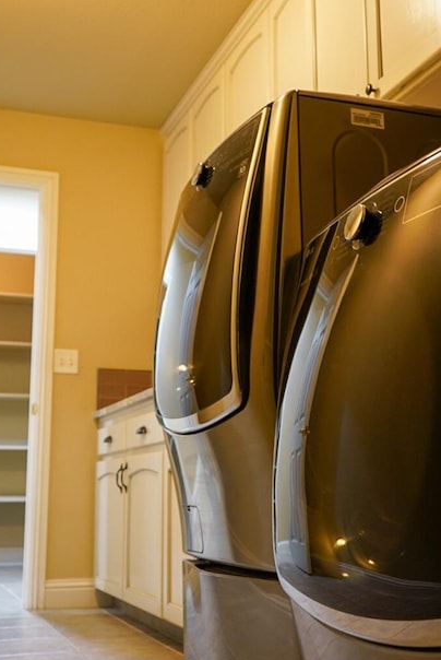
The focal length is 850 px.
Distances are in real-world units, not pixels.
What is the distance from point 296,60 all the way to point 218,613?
1755 mm

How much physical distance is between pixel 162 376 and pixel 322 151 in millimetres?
613

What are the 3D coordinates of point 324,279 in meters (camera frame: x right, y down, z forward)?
(0.16, -0.08, 1.35)

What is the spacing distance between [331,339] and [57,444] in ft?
9.06

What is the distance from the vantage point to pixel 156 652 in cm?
268

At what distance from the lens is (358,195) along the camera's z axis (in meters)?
1.68

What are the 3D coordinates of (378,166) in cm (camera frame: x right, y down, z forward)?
(32, -33, 172)

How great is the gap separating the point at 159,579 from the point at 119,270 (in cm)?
167

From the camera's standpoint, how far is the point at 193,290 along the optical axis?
5.87 feet

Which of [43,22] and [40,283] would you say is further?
[40,283]

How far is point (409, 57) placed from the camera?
1.90 meters

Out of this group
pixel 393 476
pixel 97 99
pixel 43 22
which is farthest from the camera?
pixel 97 99

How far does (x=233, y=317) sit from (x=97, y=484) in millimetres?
2393

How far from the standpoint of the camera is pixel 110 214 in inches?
162

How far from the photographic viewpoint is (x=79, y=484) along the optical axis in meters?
3.83

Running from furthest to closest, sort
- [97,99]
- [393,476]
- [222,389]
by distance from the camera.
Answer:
[97,99] > [222,389] > [393,476]

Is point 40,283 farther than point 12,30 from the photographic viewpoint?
Yes

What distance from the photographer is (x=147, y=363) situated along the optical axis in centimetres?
405

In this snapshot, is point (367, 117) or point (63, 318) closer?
point (367, 117)

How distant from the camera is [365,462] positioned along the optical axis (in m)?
1.12

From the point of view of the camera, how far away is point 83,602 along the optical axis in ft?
12.2

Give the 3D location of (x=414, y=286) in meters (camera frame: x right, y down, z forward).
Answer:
(0.25, -0.05, 1.10)

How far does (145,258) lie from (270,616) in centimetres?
275
